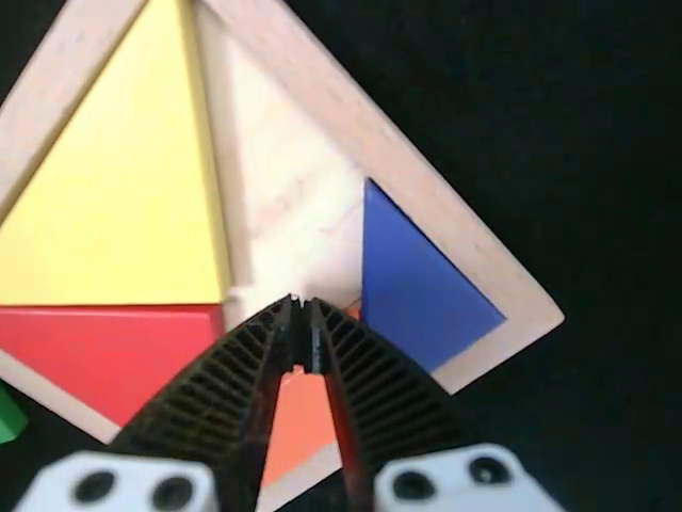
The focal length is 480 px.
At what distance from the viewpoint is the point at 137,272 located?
11.4 cm

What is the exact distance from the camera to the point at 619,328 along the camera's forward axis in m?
0.12

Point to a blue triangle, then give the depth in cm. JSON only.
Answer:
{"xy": [416, 272], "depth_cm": 11.2}

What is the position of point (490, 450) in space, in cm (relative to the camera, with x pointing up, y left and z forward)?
(-3.3, -2.5, 7.8)

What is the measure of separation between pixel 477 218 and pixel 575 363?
5.2cm

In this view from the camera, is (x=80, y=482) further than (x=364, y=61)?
No

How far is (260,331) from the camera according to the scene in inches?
4.46

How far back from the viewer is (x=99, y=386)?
130 millimetres

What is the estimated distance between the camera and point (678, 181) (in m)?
0.11

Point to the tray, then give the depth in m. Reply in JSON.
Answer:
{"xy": [411, 173], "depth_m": 0.104}

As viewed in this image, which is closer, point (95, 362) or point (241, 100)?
point (241, 100)

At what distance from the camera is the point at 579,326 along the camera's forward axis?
123mm

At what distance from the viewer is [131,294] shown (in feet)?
0.38

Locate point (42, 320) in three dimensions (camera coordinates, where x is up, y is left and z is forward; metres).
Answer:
(-0.018, 0.073, 0.121)

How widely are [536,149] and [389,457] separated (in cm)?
7.0

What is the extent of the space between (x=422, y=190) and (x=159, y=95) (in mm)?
58

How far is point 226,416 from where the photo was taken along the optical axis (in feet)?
0.29

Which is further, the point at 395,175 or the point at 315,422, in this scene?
the point at 315,422

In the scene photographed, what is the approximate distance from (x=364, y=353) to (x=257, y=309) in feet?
0.10
